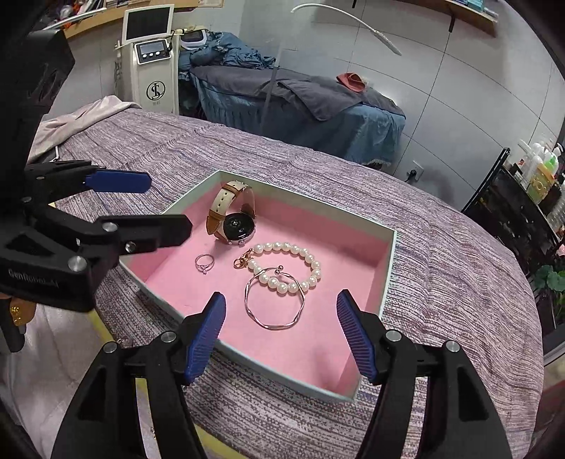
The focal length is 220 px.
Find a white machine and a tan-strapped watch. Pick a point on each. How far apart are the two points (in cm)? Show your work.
White machine: at (140, 83), depth ≈ 85.0 cm
Tan-strapped watch: at (232, 228), depth ≈ 22.5 cm
Difference across the image ≈ 123.4 cm
Depth difference = 85.0 - 22.5 = 62.5 cm
Distance = √(difference across the image² + depth difference²) = √(123.4² + 62.5²) = 138.3 cm
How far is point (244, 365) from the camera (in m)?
0.14
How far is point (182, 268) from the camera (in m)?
0.20
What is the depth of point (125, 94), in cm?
88.6
